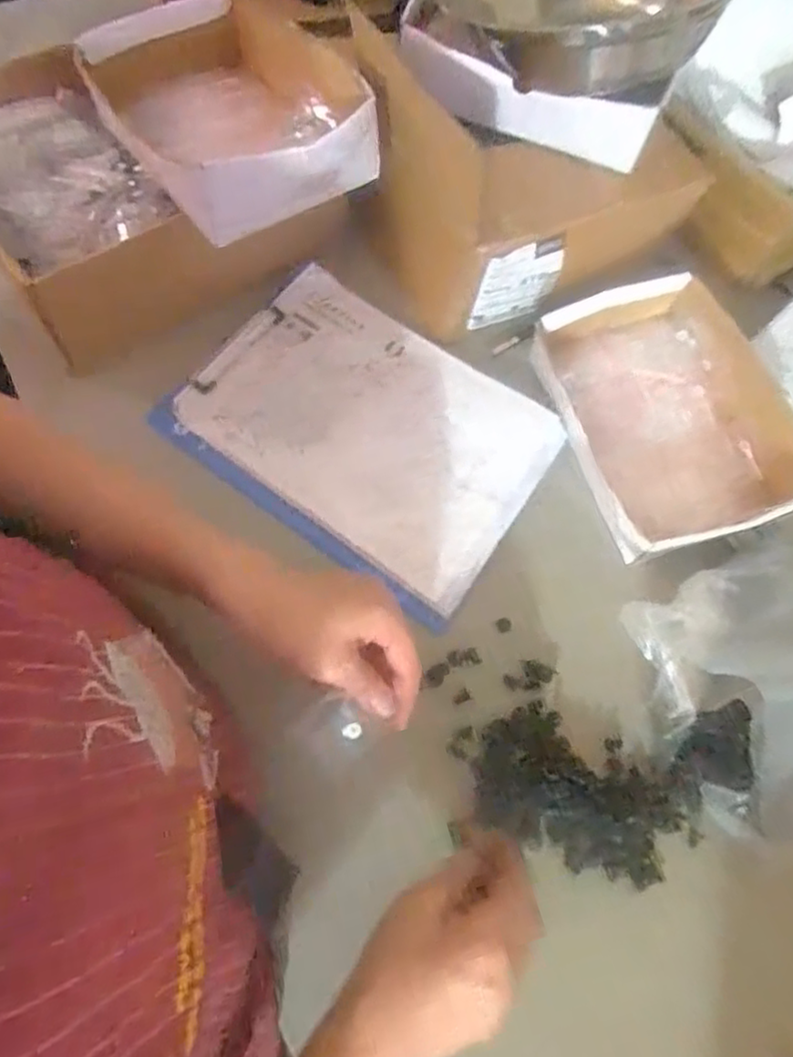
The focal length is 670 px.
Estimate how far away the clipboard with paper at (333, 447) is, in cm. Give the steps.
Edges: (230, 338), (506, 534)
Actual size ~ 29.8 cm
Apparent size = sqrt((506 - 230)**2 + (534 - 338)**2) = 339 px
Depth = focal length * actual size / apparent size = 670 * 29.8 / 339 = 58.9 cm
